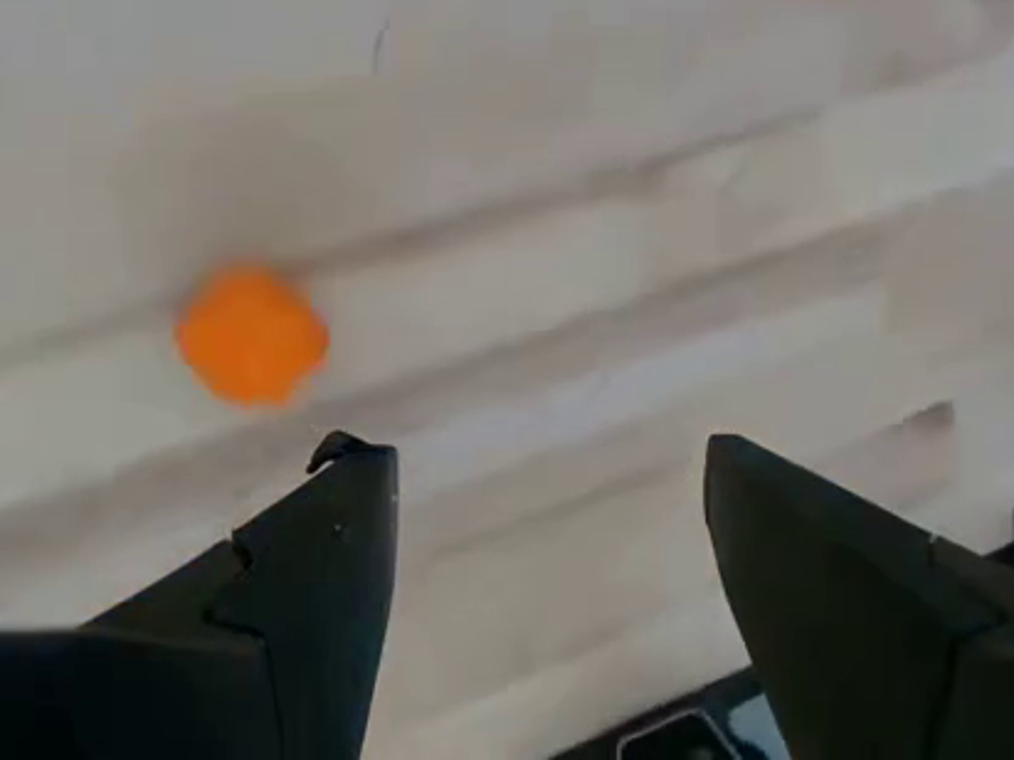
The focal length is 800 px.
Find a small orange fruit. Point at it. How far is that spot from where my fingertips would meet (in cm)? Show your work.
Where the fingertips would meet: at (549, 463), depth: about 11.0 cm
Small orange fruit: at (252, 331), depth: about 22.5 cm
Forward = object depth - fingertip depth = 22.5 - 11.0 = 11.5 cm
Right of the fingertips: about -7.3 cm
Down from the fingertips: about -1.7 cm
Distance = sqrt(forward^2 + right^2 + down^2) = sqrt(11.5^2 + (-7.3)^2 + (-1.7)^2) = 13.7 cm
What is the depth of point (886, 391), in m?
0.338
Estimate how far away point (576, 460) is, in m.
0.300
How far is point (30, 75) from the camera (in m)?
0.216
